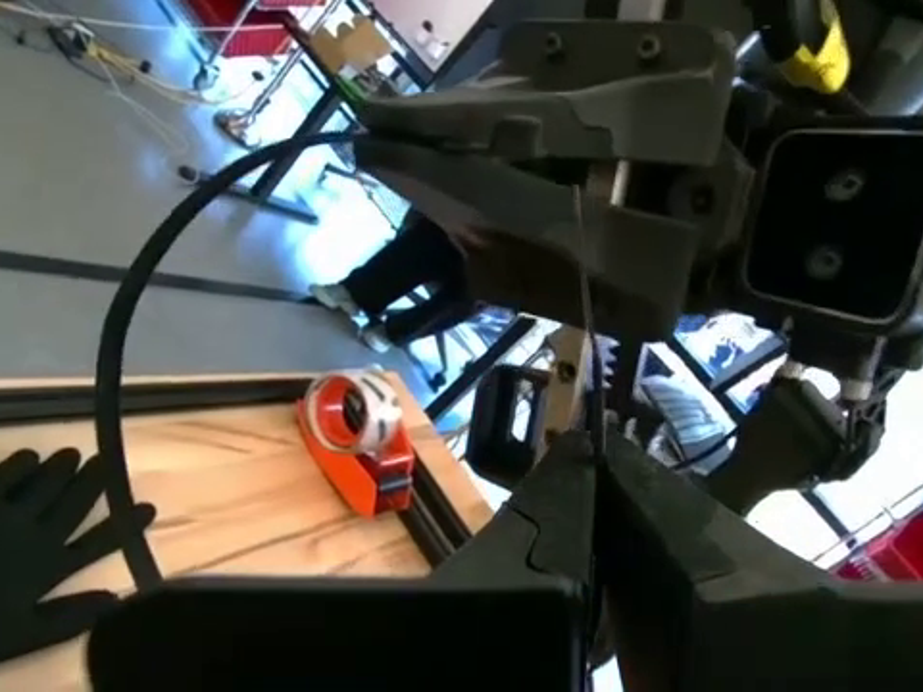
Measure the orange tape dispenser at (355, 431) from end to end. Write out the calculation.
True size ≈ 15.7 cm
Endpoints: (339, 372), (377, 511)
Apparent size = sqrt((377 - 339)^2 + (511 - 372)^2) = 144 px
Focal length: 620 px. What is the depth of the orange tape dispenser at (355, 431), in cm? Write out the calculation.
Distance from the camera = focal length * true size / apparent size = 620 * 15.7 / 144 = 67.6 cm
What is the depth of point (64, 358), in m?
1.679
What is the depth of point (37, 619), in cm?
36.2
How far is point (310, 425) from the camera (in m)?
0.680
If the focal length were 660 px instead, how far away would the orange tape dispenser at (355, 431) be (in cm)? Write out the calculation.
Distance from the camera = focal length * true size / apparent size = 660 * 15.7 / 144 = 72.0 cm
